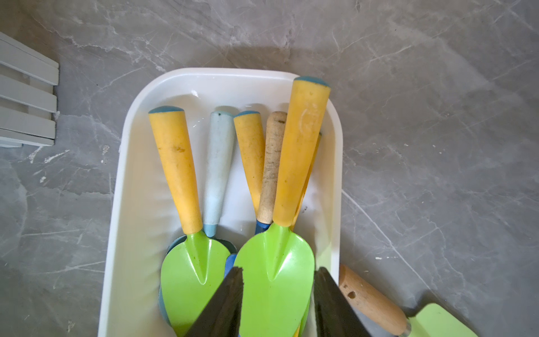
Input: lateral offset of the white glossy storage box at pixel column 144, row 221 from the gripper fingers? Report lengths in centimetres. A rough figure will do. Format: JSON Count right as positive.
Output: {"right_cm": -11}
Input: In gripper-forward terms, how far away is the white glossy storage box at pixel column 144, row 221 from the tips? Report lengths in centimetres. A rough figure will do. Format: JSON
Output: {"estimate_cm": 6}
